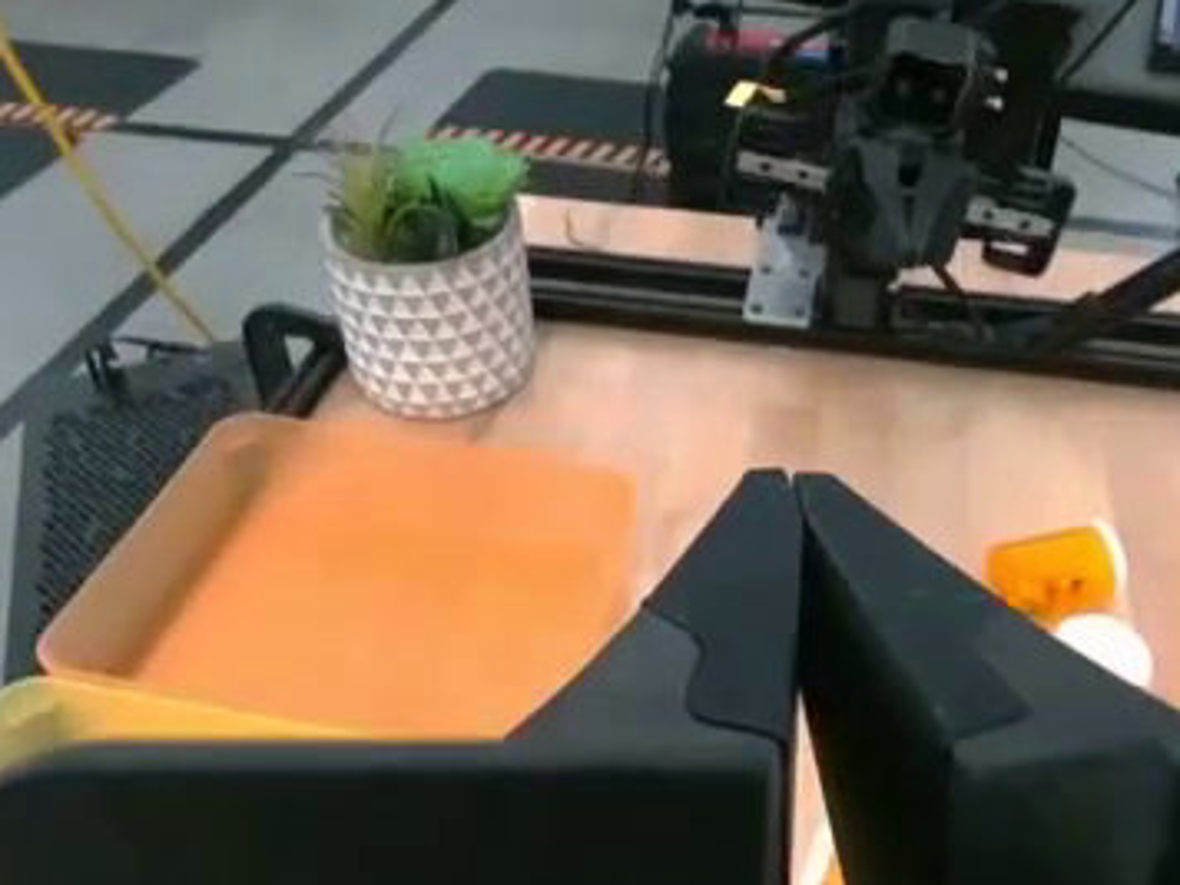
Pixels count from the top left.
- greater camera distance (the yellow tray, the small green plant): the small green plant
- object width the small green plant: 0.11m
